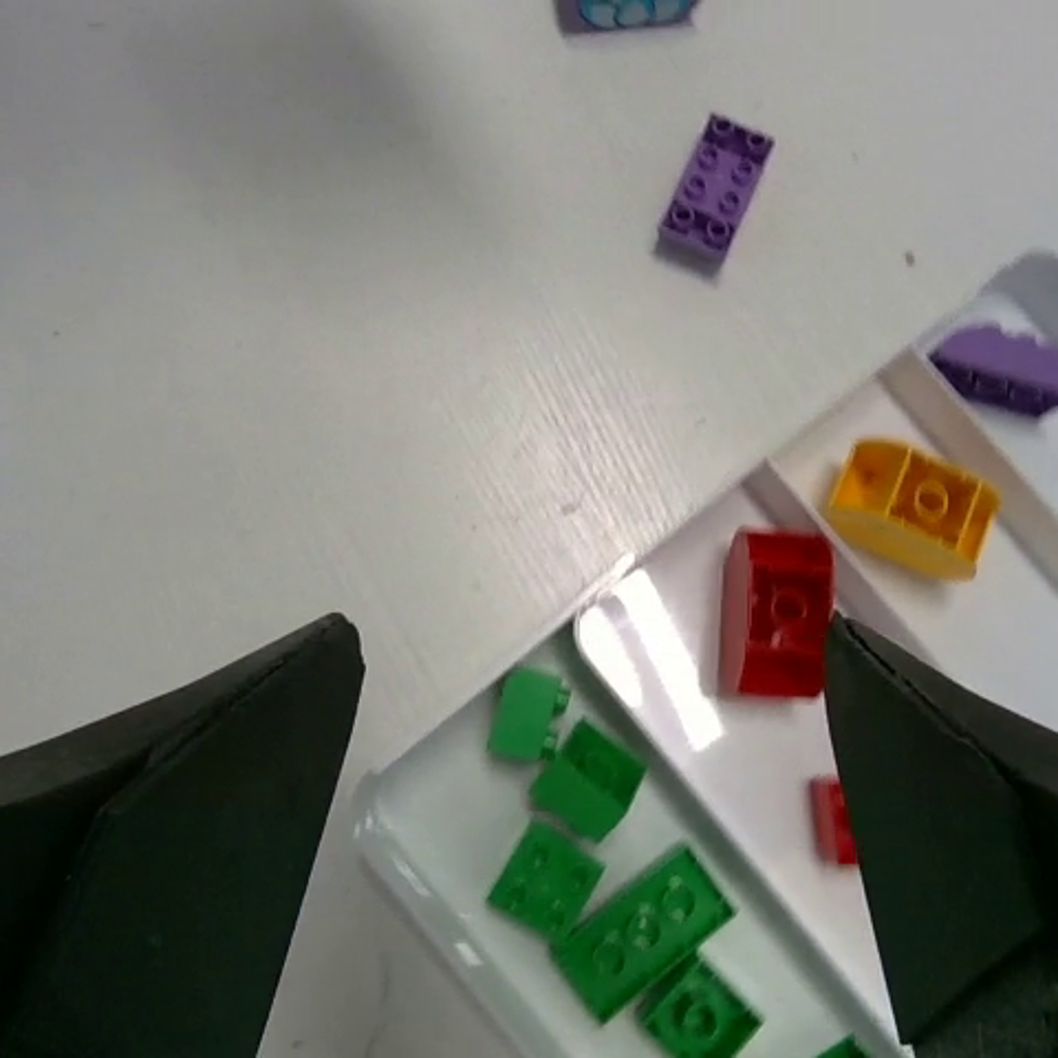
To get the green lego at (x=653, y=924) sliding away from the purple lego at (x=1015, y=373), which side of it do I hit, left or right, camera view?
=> Right.
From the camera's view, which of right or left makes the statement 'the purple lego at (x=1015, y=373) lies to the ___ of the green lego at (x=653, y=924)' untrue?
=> Left.
